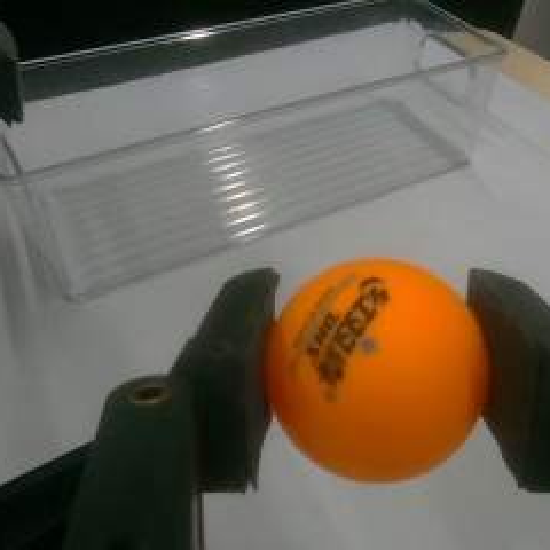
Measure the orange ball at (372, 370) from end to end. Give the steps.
Actual size ~ 3.6 cm
Edge pixels: (266, 370), (489, 370)
Apparent size = 489 - 266 = 223 px
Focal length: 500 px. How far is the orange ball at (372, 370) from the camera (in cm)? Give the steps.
Distance = focal length * actual size / apparent size = 500 * 3.6 / 223 = 8.1 cm
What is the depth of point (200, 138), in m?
0.212
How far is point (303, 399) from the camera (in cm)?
7.7
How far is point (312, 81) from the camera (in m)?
0.331
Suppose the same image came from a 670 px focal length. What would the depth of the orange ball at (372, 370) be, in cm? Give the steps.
Distance = focal length * actual size / apparent size = 670 * 3.6 / 223 = 10.8 cm
